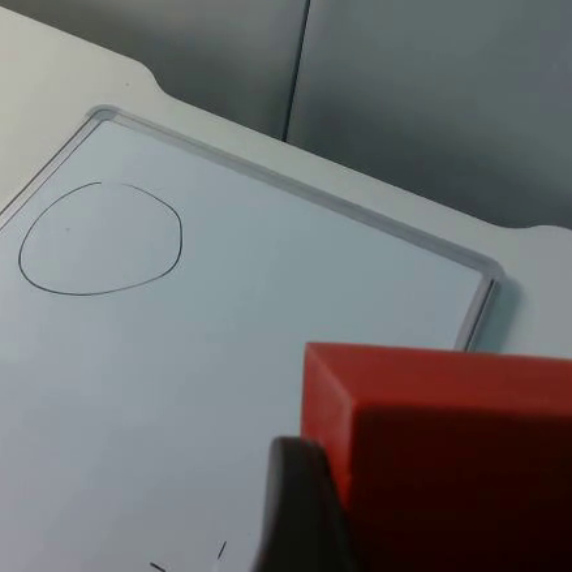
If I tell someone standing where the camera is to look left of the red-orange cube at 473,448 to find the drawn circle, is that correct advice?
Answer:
yes
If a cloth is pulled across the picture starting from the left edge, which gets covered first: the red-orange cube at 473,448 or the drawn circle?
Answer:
the drawn circle
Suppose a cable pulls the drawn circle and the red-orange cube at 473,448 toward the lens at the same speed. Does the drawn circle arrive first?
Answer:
no
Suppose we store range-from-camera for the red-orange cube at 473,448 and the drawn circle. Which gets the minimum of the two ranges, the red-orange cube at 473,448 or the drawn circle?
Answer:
the red-orange cube
